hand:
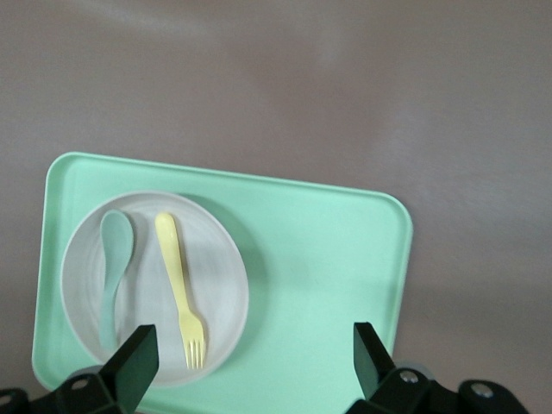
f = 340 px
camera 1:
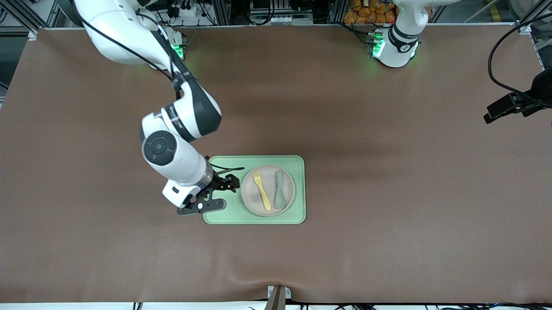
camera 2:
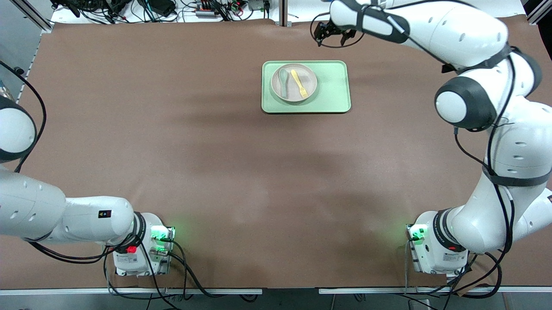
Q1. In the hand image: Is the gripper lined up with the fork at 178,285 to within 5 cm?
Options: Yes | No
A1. No

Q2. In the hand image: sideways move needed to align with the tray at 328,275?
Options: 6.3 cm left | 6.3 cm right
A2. 6.3 cm right

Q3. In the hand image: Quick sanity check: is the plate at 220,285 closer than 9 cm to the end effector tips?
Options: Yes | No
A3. No

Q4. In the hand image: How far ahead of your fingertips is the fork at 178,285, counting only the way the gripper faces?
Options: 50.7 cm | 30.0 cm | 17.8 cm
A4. 17.8 cm

